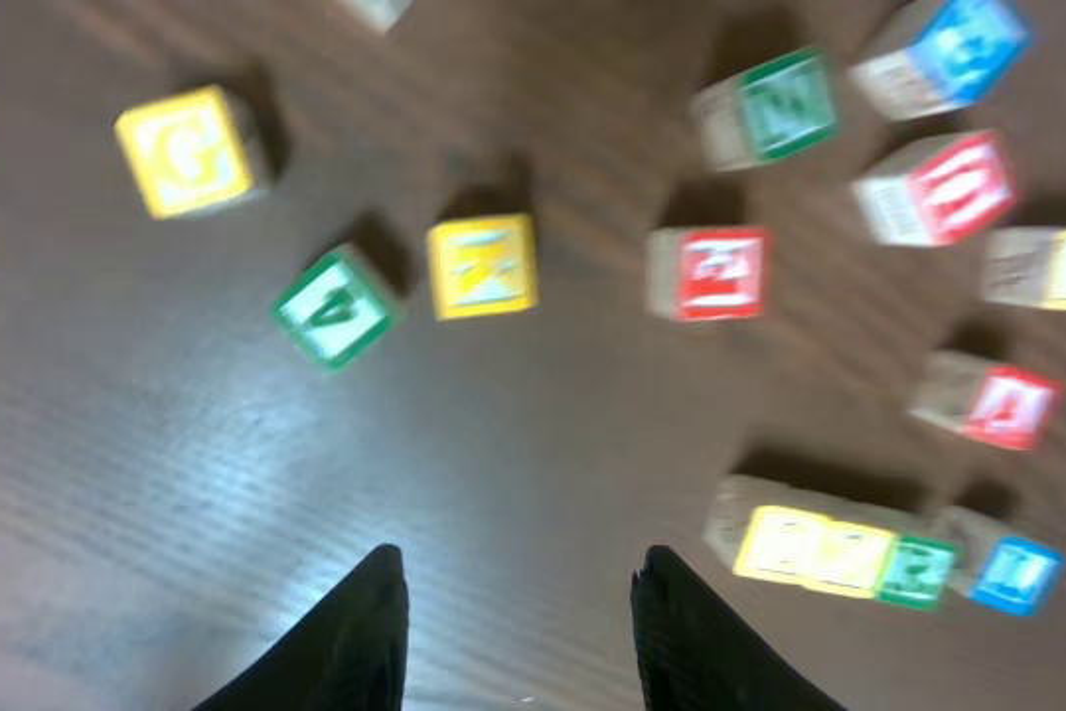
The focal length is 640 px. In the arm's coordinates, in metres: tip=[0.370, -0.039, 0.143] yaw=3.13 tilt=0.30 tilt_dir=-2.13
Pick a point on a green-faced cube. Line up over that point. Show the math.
Green-faced cube: at (338, 309)
Where the gripper would land: (449, 365)
Gap right in the image ≈ -0.037 m
Gap up in the image ≈ 0.026 m
Image right, in the arm's axes = (cos(yaw), sin(yaw)) = (cos(3.13), sin(3.13)) = (-1.000, 0.012)
Image up, in the arm's axes = (-sin(yaw), cos(yaw)) = (-0.012, -1.000)
Move = gap right · image right + gap up · image up = -0.037 · (-1.000, 0.012) + 0.026 · (-0.012, -1.000) = (0.037, -0.026) m
New position = tip + move = (0.370, -0.039) + (0.037, -0.026) = (0.407, -0.065) m
Length of the move = √(0.037² + (-0.026)²) = 0.045 m
Lined up before the move (within 0.02 m)? 0.045 ≥ 0.02, so no
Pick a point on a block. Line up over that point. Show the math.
Block: at (188, 135)
Where the gripper would land: (449, 365)
Gap right in the image ≈ -0.078 m
Gap up in the image ≈ 0.078 m
Image right, in the arm's axes = (cos(yaw), sin(yaw)) = (cos(3.13), sin(3.13)) = (-1.000, 0.012)
Image up, in the arm's axes = (-sin(yaw), cos(yaw)) = (-0.012, -1.000)
Move = gap right · image right + gap up · image up = -0.078 · (-1.000, 0.012) + 0.078 · (-0.012, -1.000) = (0.077, -0.079) m
New position = tip + move = (0.370, -0.039) + (0.077, -0.079) = (0.447, -0.118) m
Length of the move = √(0.077² + (-0.079)²) = 0.110 m
Lined up before the move (within 0.02 m)? 0.110 ≥ 0.02, so no
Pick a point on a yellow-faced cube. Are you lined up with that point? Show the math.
Yellow-faced cube: at (478, 247)
Where the gripper would land: (449, 365)
Gap right in the image ≈ 0.007 m
Gap up in the image ≈ 0.045 m
Image right, in the arm's axes = (cos(yaw), sin(yaw)) = (cos(3.13), sin(3.13)) = (-1.000, 0.012)
Image up, in the arm's axes = (-sin(yaw), cos(yaw)) = (-0.012, -1.000)
Move = gap right · image right + gap up · image up = 0.007 · (-1.000, 0.012) + 0.045 · (-0.012, -1.000) = (-0.008, -0.045) m
New position = tip + move = (0.370, -0.039) + (-0.008, -0.045) = (0.362, -0.084) m
Length of the move = √((-0.008)² + (-0.045)²) = 0.046 m
Lined up (within 0.02 m)? 0.046 ≥ 0.02, so no
